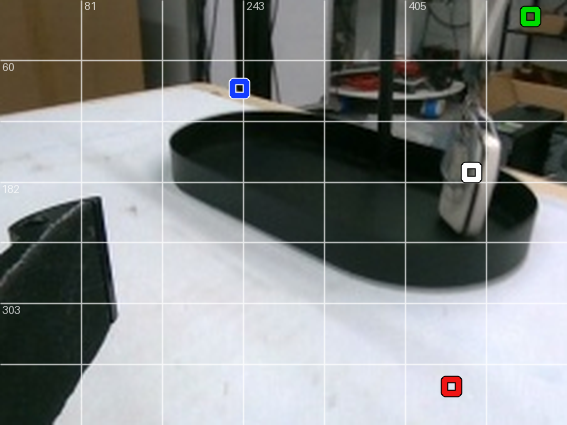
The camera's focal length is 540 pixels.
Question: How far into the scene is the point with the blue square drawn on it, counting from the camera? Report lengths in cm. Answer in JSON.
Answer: {"value_cm": 149.3}

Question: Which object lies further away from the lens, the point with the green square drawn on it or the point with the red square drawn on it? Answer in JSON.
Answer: {"value": "point with the green square drawn on it"}

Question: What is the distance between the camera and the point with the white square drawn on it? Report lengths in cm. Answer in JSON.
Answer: {"value_cm": 32.8}

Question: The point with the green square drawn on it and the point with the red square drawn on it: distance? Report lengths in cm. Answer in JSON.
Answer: {"value_cm": 320.1}

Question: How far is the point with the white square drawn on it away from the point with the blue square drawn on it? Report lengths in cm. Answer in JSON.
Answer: {"value_cm": 123.0}

